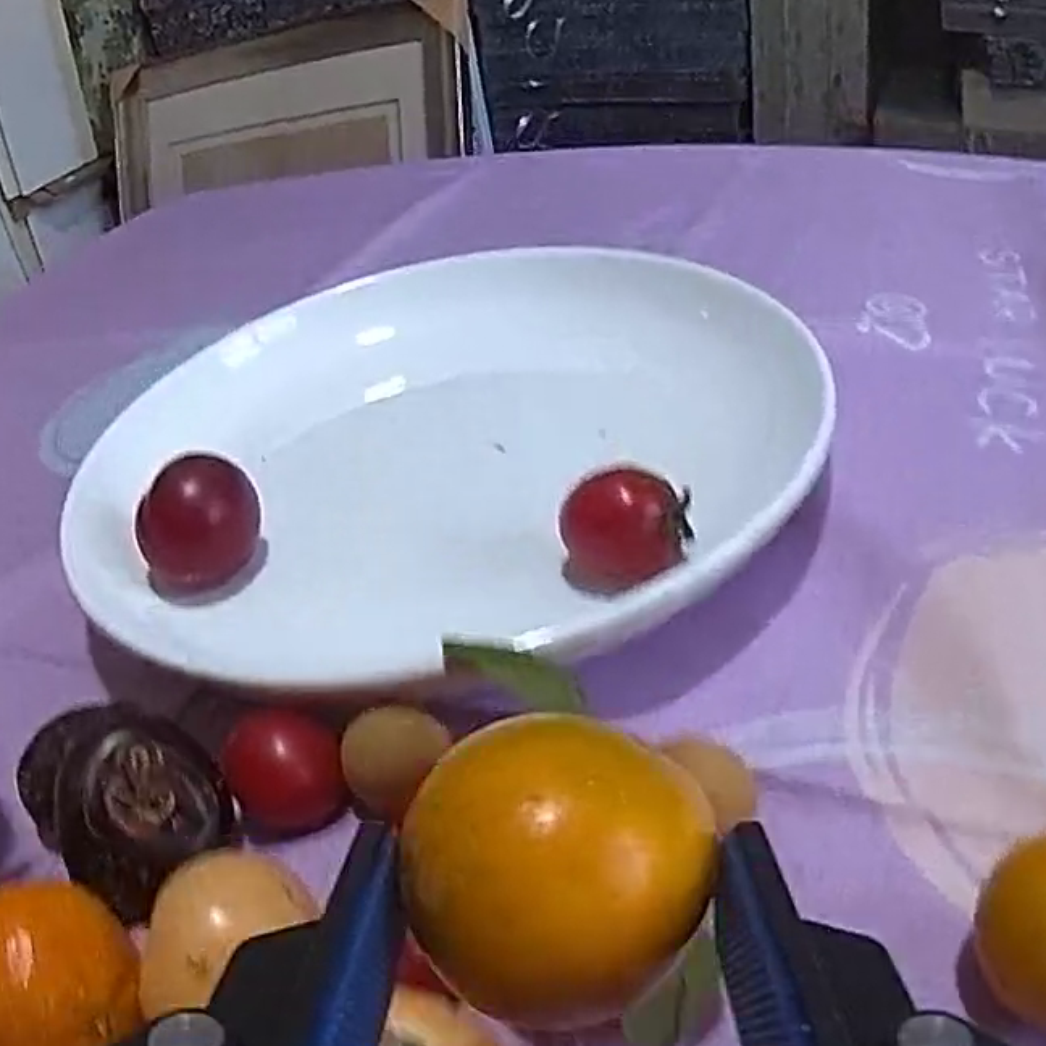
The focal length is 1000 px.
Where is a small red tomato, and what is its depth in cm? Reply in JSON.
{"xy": [284, 767], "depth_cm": 22.3}
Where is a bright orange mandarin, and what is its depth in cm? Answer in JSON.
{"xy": [34, 980], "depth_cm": 16.5}
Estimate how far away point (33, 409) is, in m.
0.477
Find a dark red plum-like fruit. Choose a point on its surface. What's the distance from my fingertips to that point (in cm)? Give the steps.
Where the fingertips would meet: pixel (563, 881), depth ≈ 12.9 cm
Dark red plum-like fruit: pixel (197, 523), depth ≈ 28.3 cm
Forward = object depth - fingertip depth = 28.3 - 12.9 = 15.4 cm
Right of the fingertips ≈ -10.8 cm
Down from the fingertips ≈ -6.2 cm
Straight-line distance = sqrt(forward^2 + right^2 + down^2) = sqrt(15.4^2 + (-10.8)^2 + (-6.2)^2) = 19.8 cm
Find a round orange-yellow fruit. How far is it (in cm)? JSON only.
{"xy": [559, 867], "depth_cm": 10.2}
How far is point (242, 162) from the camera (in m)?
1.377
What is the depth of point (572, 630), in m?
0.225
